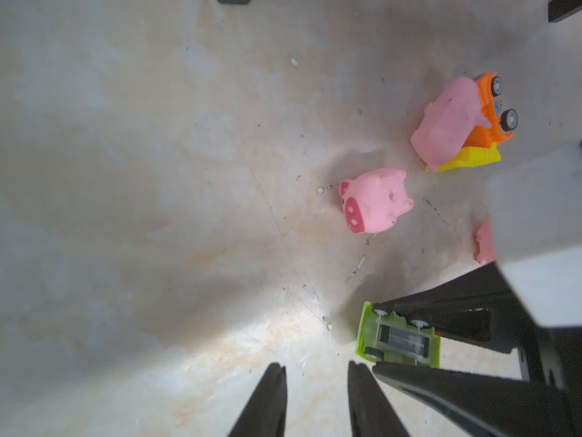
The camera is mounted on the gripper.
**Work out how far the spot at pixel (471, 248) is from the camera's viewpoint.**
Looks like 19.0 cm.

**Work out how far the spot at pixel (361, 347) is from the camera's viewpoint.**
Looks like 13.1 cm.

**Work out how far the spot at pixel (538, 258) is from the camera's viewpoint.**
Looks like 4.0 cm.

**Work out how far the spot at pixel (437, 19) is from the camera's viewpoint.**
Looks like 16.2 cm.

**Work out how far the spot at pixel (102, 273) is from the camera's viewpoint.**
Looks like 10.7 cm.

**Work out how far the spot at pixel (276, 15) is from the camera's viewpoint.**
Looks like 12.5 cm.

